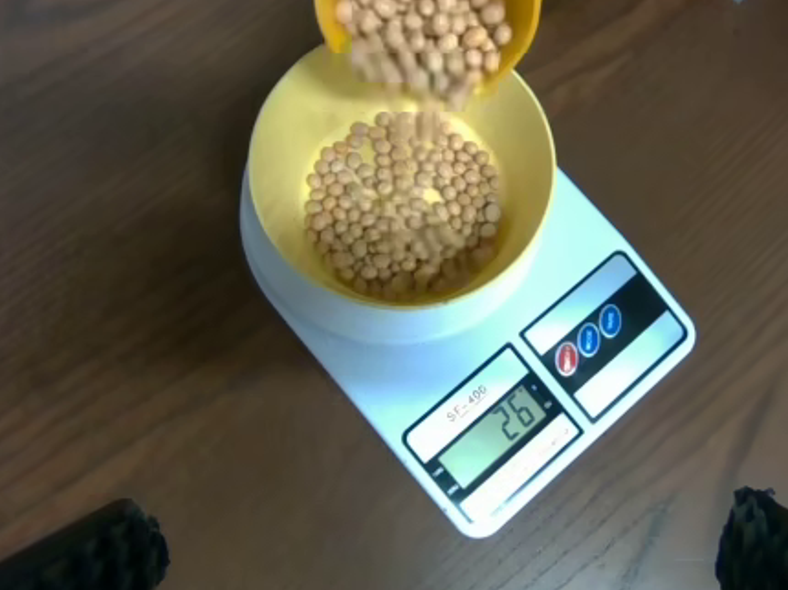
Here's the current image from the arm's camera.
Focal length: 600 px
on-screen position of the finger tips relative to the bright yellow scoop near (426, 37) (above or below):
below
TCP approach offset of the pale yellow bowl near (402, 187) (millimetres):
196
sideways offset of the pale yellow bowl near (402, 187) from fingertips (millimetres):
19 to the left
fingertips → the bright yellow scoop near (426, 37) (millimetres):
152
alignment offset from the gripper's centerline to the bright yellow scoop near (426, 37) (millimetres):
5 to the left, 71 up
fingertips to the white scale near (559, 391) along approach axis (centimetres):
16.8
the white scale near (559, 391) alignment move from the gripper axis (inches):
2.1 to the right, 3.1 down
